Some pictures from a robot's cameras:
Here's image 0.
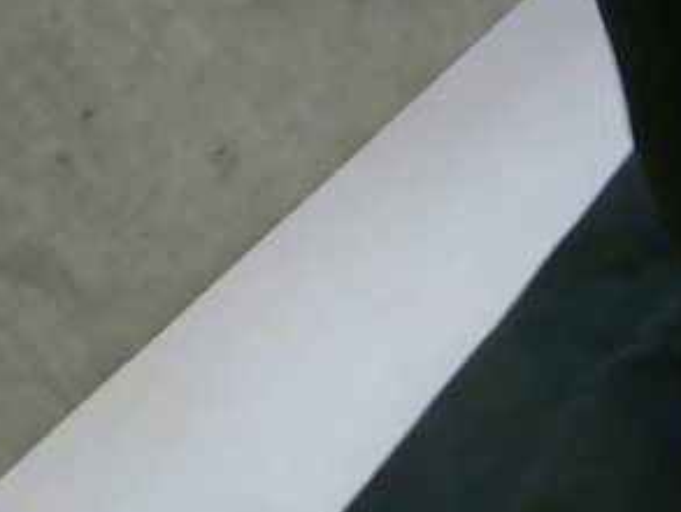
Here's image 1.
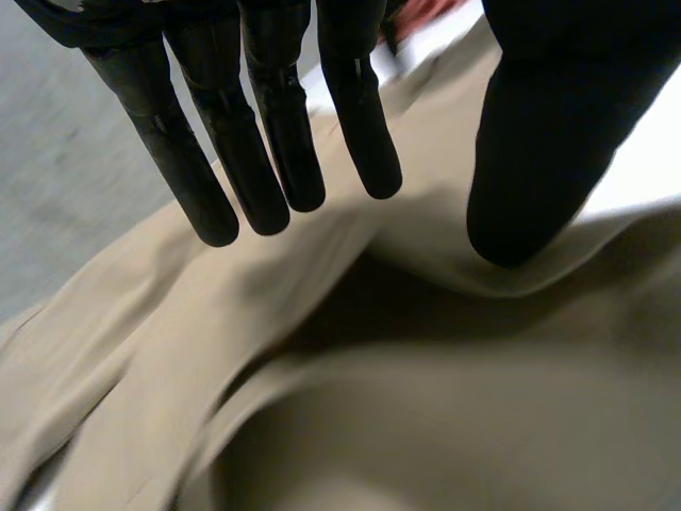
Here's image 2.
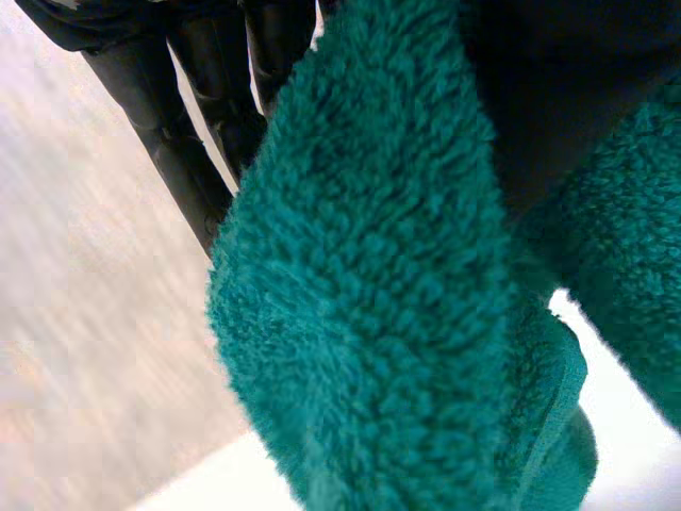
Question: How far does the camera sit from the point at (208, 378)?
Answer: Seen from the camera, the point at (208, 378) lies at a depth of 51.3 centimeters.

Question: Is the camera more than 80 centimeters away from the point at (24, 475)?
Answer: no

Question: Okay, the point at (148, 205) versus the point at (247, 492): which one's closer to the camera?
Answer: Out of the point at (148, 205) and the point at (247, 492), closest to the camera is the point at (247, 492).

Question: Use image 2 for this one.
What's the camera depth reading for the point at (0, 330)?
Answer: In camera coordinates, the point at (0, 330) has a depth of 43.2 centimeters.

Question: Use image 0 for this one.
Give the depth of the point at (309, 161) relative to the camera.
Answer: From the lens, the point at (309, 161) is about 78.8 centimeters away.

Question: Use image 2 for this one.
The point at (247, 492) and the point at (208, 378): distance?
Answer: The distance from the point at (247, 492) to the point at (208, 378) is 16.1 centimeters.

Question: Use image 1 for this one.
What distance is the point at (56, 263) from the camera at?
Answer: Along the camera's viewing axis, the point at (56, 263) is 61.7 centimeters out.

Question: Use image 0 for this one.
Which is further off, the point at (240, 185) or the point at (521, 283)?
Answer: Looking at the point at (240, 185) and the point at (521, 283), the one further back is the point at (240, 185).

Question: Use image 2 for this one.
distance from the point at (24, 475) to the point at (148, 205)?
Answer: The vector from the point at (24, 475) to the point at (148, 205) has a length of 31.5 centimeters.

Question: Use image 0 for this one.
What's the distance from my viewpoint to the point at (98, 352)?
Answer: The point at (98, 352) lies at roughly 68.0 centimeters from the camera.

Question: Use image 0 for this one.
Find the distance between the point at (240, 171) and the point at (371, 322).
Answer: As the crow flies, the point at (240, 171) to the point at (371, 322) is 28.1 centimeters.

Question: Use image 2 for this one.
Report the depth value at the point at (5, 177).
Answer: The depth of the point at (5, 177) is 44.3 centimeters.

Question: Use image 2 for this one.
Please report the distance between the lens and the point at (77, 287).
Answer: The point at (77, 287) has a depth from the camera of 46.3 centimeters.

